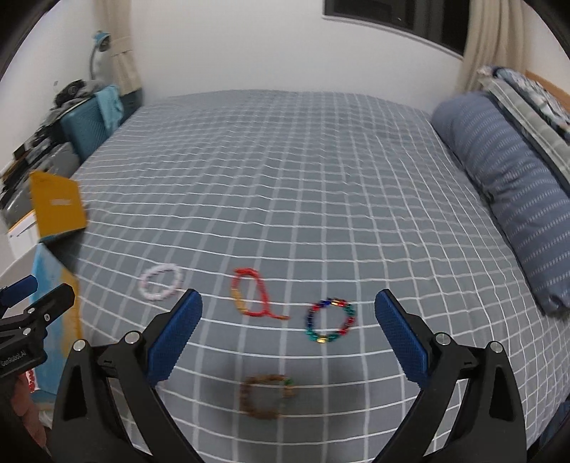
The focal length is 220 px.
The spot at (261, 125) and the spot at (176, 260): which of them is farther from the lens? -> the spot at (261, 125)
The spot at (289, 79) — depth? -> 0.812 m
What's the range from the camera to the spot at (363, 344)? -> 0.237 m
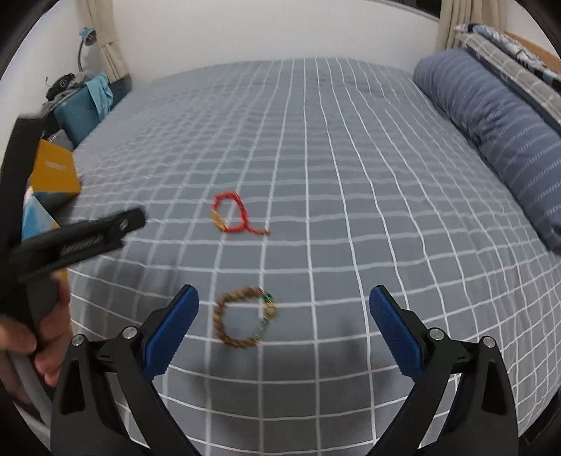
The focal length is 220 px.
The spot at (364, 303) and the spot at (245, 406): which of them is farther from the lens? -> the spot at (364, 303)
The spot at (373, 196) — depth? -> 0.288 m
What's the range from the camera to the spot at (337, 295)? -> 0.198 m
